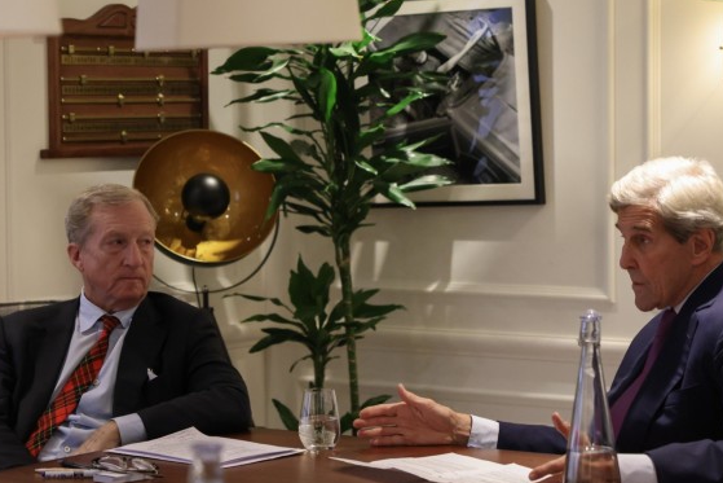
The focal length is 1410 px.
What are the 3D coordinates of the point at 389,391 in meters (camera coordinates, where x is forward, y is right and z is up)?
(5.36, 0.11, -0.57)

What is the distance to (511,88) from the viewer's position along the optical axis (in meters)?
5.00

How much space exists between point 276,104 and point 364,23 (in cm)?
55

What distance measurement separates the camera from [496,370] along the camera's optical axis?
16.8 ft

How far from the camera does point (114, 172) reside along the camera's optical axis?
4.86m

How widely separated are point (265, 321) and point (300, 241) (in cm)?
34

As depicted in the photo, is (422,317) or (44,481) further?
(422,317)

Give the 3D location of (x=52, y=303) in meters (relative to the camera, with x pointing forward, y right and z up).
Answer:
(3.76, -0.82, -0.17)

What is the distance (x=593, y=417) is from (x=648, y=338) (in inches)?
36.0

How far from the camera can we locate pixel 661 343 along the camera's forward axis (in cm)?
298

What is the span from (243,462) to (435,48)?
103 inches

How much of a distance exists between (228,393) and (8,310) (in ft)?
2.40

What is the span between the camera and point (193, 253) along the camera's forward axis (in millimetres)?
4856

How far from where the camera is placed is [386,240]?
5.37 m

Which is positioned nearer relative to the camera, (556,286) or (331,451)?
(331,451)

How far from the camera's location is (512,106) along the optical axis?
5.00 metres

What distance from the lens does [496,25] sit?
501cm

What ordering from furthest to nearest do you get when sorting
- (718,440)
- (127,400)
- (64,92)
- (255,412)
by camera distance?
(255,412), (64,92), (127,400), (718,440)

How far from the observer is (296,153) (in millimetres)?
5111

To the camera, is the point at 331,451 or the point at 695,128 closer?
the point at 331,451

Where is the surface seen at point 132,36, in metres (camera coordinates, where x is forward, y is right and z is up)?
(4.85, -0.78, 0.70)

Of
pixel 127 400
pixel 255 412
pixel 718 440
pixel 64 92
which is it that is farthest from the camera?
pixel 255 412

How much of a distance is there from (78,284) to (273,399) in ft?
3.12
